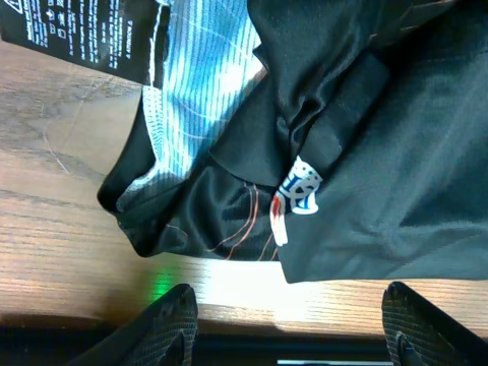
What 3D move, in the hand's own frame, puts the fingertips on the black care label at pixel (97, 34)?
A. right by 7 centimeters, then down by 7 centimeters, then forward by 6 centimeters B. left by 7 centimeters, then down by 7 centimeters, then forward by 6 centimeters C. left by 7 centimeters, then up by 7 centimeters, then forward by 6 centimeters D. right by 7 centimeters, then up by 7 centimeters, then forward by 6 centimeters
C.
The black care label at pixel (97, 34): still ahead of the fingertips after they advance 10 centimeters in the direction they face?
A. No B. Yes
A.
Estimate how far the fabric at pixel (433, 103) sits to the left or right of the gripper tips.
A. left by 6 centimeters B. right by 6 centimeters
B.
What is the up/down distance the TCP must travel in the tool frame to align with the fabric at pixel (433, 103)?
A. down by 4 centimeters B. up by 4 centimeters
B.
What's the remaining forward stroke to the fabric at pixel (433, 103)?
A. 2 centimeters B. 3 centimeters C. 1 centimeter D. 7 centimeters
D.
